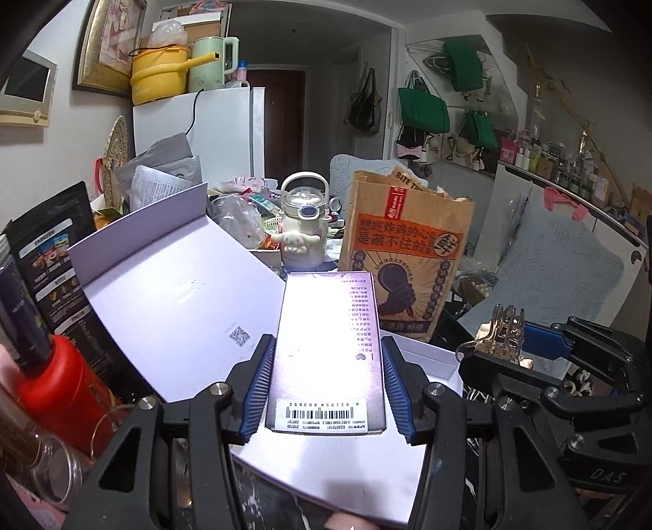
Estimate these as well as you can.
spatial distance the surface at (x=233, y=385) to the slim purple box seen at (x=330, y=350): 5 cm
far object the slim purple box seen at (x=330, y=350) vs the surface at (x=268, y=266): The surface at (x=268, y=266)
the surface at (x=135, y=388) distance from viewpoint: 25 cm
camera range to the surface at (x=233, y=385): 8 cm
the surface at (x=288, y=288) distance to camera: 14 cm
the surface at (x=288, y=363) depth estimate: 11 cm
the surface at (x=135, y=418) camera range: 5 cm
